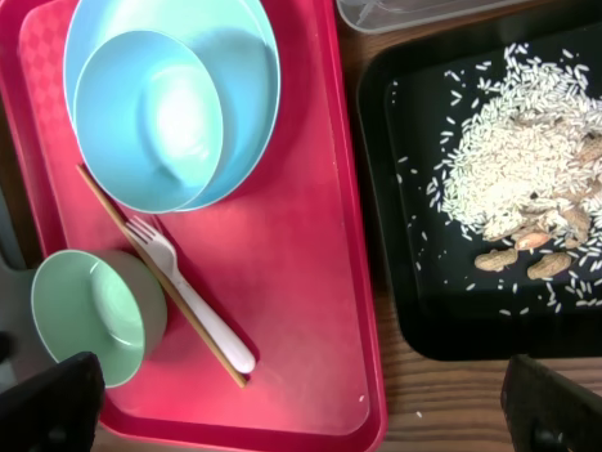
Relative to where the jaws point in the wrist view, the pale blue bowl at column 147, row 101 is 0.021 metres up.
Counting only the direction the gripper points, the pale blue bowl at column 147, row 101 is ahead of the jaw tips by 0.262 metres.
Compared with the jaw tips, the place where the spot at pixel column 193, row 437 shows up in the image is lower.
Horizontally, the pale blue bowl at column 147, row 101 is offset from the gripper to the left.
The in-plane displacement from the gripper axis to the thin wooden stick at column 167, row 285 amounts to 0.115 metres left and 0.125 metres down.
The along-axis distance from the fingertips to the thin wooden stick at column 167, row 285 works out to 0.225 metres.
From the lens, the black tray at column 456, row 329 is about 0.281 metres away.
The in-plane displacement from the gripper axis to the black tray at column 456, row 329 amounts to 0.103 metres right and 0.112 metres down.
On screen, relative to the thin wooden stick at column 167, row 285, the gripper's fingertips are lower.
